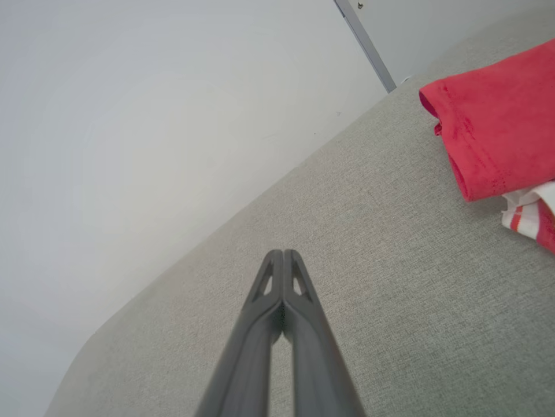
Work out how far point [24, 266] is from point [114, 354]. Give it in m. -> roughly 0.448 metres
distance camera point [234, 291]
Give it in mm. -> roughly 312 millimetres
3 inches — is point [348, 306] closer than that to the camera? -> no
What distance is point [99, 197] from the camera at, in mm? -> roughly 631 millimetres
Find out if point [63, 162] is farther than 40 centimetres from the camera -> yes
